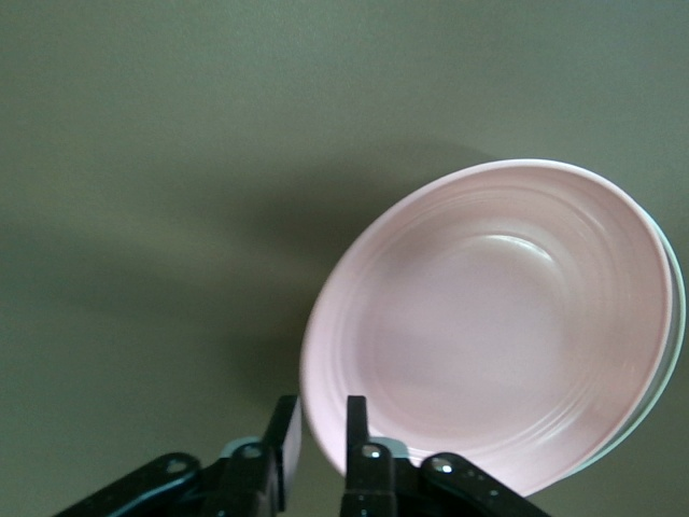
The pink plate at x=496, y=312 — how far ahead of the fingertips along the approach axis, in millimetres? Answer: roughly 75 millimeters
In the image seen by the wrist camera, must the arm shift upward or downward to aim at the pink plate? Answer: up
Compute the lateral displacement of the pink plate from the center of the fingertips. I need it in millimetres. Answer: 95 millimeters to the right
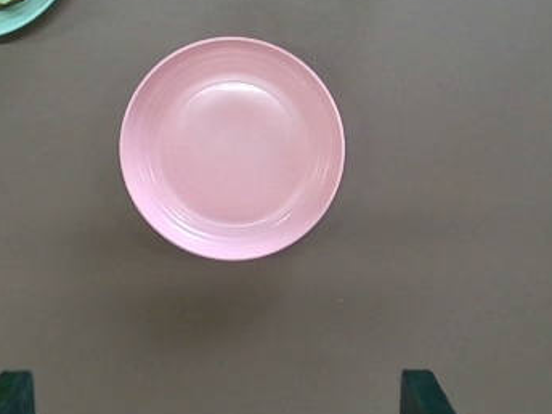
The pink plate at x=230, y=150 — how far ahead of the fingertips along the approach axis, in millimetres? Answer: roughly 413 millimeters
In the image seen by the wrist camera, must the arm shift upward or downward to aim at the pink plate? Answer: up
